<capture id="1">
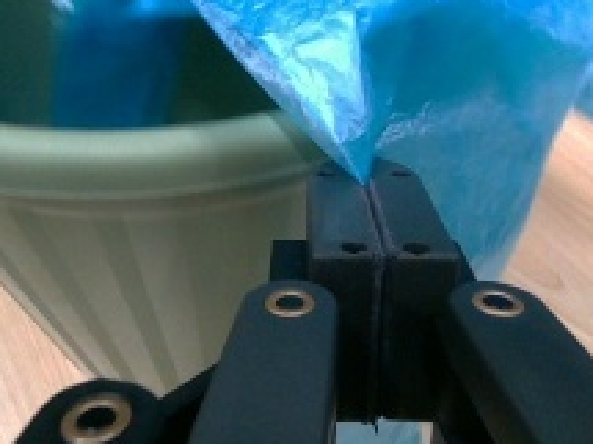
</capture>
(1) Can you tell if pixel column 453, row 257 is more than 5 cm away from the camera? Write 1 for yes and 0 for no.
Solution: 1
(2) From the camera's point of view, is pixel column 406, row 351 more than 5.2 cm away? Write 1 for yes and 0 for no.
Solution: 1
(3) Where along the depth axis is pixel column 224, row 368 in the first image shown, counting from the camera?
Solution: 6.3 cm
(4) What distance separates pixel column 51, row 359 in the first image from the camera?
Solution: 28.5 cm
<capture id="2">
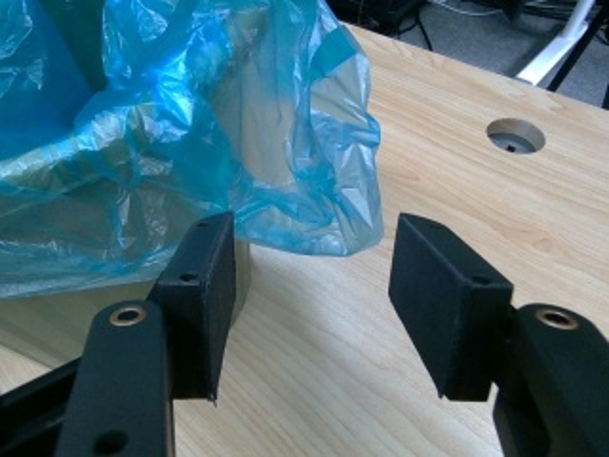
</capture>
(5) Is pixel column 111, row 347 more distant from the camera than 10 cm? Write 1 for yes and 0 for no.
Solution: 0
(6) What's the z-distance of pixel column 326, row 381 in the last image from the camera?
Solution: 25.3 cm
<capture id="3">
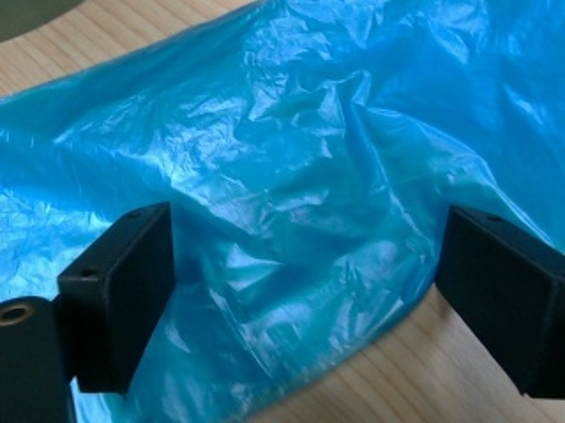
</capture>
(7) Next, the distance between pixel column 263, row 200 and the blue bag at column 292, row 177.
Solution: 1.1 cm
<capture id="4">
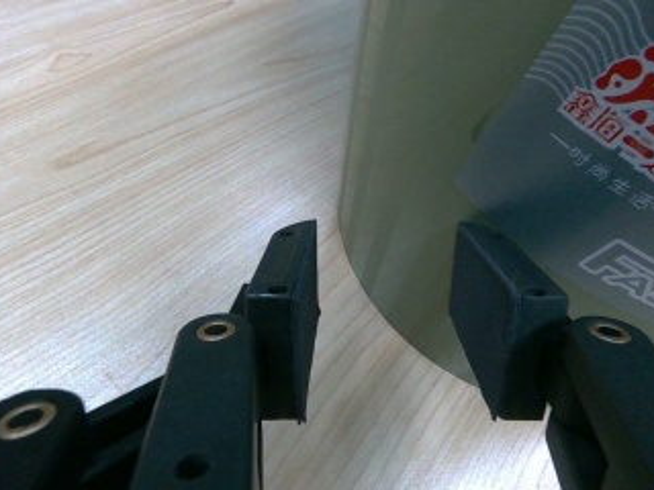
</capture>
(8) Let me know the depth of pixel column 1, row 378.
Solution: 13.7 cm
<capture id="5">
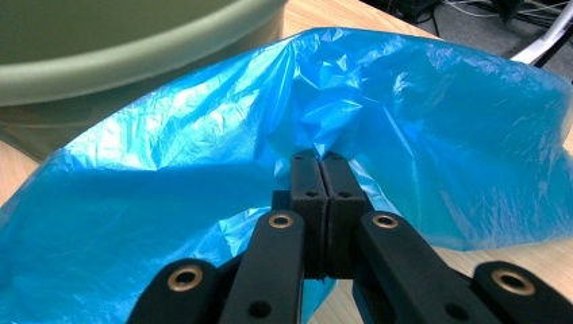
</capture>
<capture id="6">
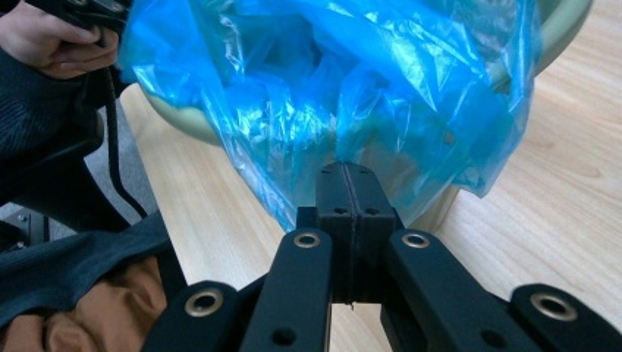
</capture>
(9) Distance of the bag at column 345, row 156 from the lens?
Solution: 11.4 cm
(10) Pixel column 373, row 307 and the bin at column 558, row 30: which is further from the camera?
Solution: pixel column 373, row 307
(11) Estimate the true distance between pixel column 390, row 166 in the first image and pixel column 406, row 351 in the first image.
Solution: 4.0 cm
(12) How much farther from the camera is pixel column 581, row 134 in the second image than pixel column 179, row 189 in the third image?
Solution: 28.4 cm
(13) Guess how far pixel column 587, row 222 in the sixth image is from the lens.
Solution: 25.0 cm
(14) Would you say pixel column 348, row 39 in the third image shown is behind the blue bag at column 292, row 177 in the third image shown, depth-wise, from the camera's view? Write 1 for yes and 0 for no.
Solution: 1
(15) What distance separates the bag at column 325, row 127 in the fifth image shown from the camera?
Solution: 12.3 cm
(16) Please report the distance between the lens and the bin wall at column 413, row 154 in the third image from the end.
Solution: 9.7 cm
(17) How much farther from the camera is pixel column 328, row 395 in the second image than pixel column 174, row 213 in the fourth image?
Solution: 6.9 cm
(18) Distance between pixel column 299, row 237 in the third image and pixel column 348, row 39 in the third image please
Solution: 7.6 cm
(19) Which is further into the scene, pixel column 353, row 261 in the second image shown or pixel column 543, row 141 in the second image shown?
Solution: pixel column 543, row 141 in the second image shown
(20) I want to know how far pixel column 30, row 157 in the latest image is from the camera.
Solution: 36.1 cm
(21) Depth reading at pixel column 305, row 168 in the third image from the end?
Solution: 20.2 cm
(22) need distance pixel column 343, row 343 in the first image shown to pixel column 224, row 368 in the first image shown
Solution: 2.3 cm
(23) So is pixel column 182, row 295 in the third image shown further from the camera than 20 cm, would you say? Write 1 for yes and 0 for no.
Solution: 0
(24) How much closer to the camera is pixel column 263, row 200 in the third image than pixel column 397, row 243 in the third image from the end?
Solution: 2.4 cm
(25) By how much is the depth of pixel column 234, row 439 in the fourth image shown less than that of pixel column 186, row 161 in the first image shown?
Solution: 5.7 cm
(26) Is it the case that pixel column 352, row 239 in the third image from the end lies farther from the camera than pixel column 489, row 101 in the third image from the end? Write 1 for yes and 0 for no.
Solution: 1
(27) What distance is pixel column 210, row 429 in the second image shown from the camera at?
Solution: 23.5 cm
